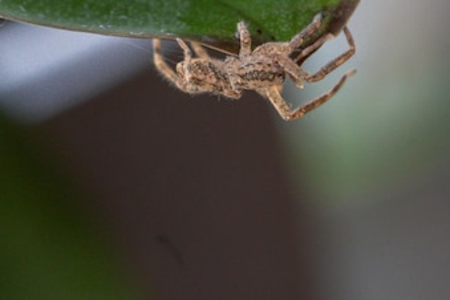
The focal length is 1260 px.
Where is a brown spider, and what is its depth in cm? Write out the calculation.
Location: (256, 68)
Opposite edges: (161, 71), (355, 71)
Apparent size = 355 - 161 = 194 px
True size: about 1.8 cm
Depth = focal length * true size / apparent size = 1260 * 1.8 / 194 = 11.7 cm
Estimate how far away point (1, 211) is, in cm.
13.5
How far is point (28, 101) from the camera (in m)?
0.152
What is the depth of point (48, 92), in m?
0.157
